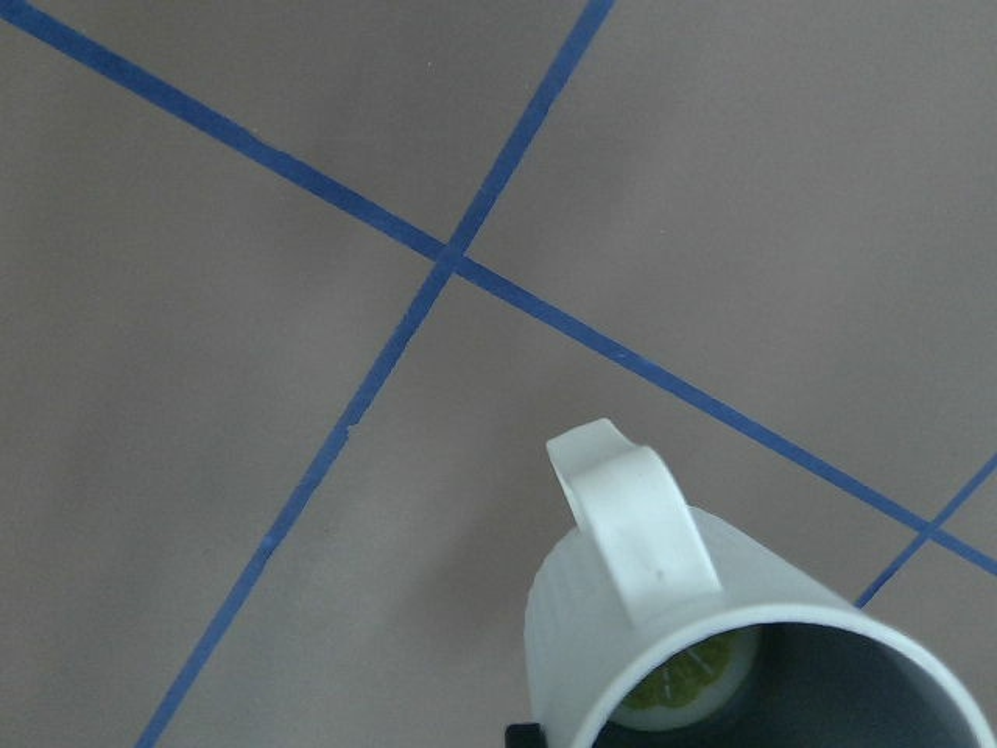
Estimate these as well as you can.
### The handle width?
0.022 m

